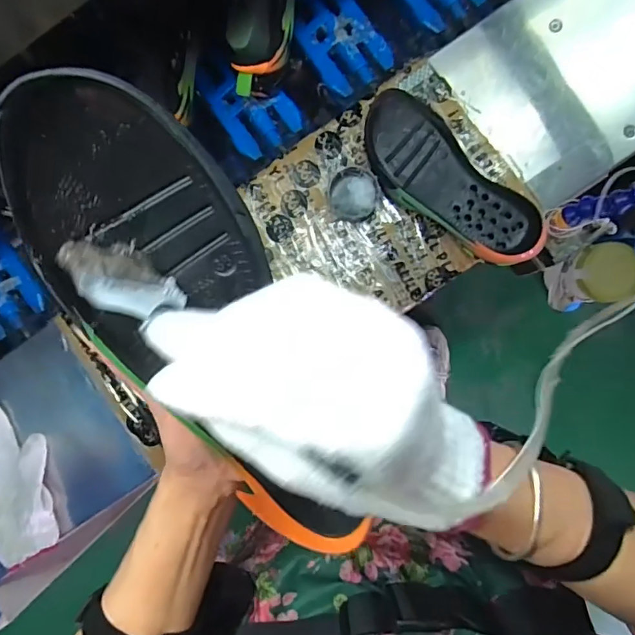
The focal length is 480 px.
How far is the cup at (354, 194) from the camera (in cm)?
57.7
